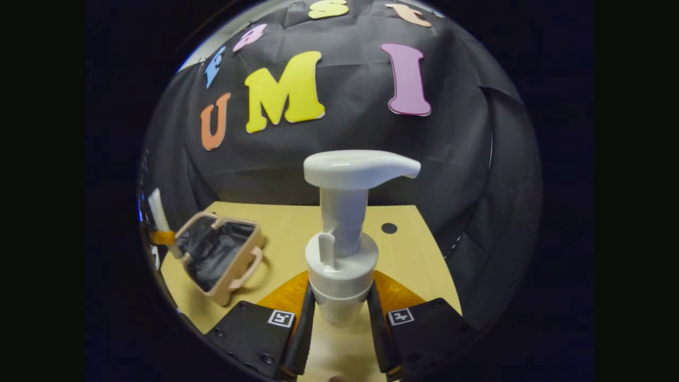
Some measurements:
1. Tell me the distance between the camera and the white pump bottle at pixel (x=342, y=233). (Unit: cm) Digits only.
8.2
2. The white pump bottle at pixel (x=342, y=233) from the suitcase at pixel (x=220, y=254), distance, in cm? Digits only.
58.1
3. what is distance of the suitcase at pixel (x=220, y=254) to the camera
(Unit: cm) Digits only.
43.1
4. The spot at pixel (x=399, y=309) is how far from the camera, in cm? Digits only.
7.3
